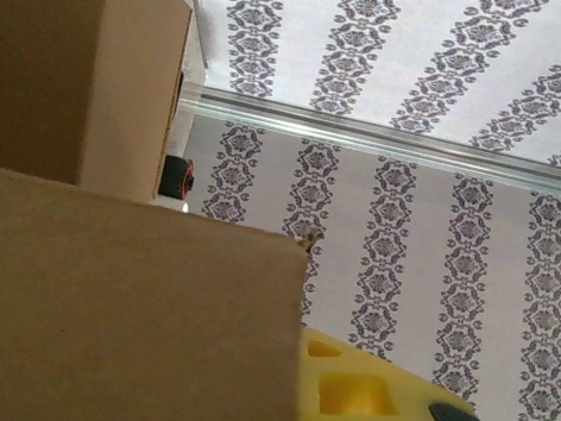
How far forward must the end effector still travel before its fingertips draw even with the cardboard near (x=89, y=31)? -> 148 mm
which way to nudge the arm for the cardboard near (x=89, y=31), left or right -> left
